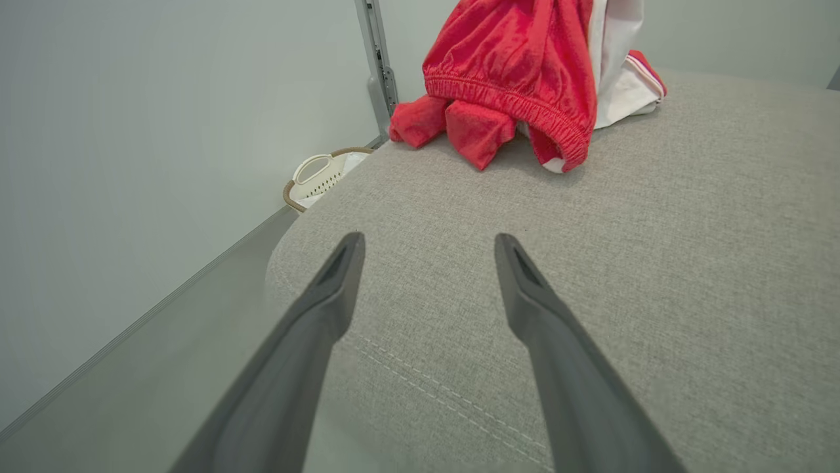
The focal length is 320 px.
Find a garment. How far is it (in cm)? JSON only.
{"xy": [512, 74], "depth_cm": 23.4}
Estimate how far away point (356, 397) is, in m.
0.193
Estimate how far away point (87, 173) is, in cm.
48.6
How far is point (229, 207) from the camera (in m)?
0.692
